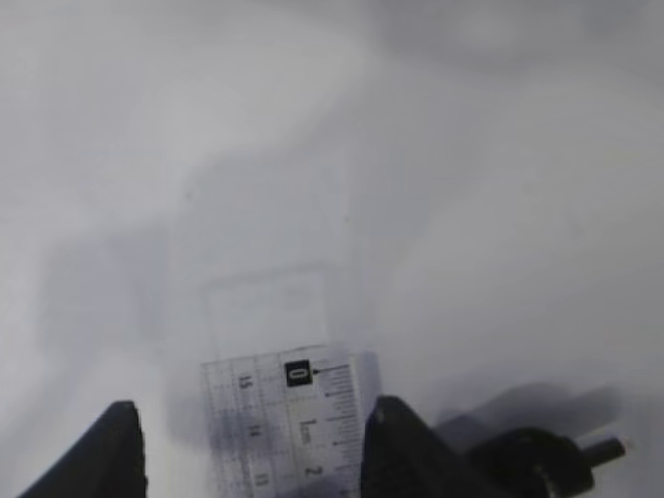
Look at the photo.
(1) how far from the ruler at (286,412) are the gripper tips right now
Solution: about 1.0 inches
